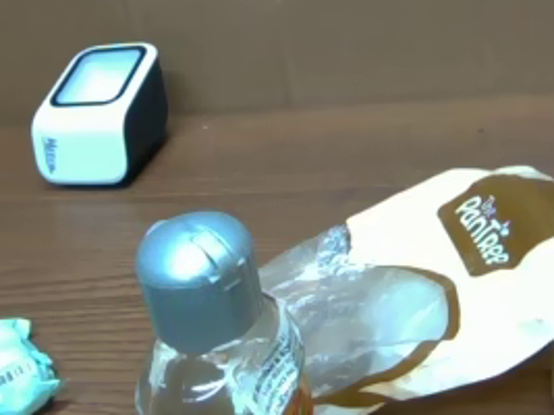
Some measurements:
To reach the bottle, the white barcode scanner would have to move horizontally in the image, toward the right.
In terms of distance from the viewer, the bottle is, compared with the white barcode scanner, closer.
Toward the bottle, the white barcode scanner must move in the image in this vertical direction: down.
